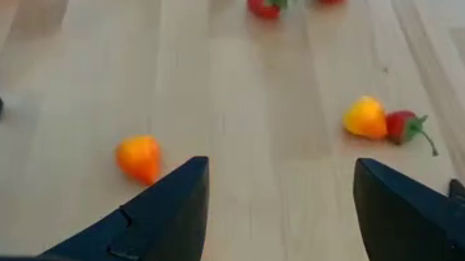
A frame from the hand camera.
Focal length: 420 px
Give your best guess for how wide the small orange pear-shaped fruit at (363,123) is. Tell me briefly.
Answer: Approximately 3.0 centimeters.
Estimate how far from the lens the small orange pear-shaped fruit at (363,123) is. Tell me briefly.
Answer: Close to 32.4 centimeters.
